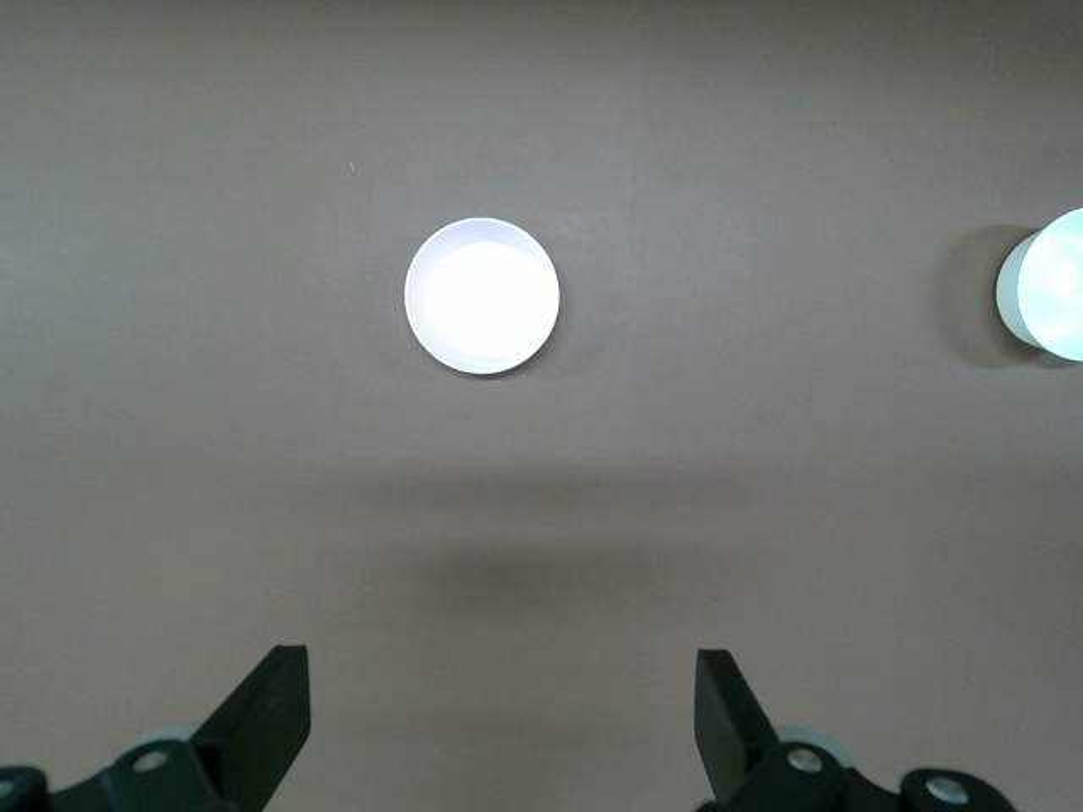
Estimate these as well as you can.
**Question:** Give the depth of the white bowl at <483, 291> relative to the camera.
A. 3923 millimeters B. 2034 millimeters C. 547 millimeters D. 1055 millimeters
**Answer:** C

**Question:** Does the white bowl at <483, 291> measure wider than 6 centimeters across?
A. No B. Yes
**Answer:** B

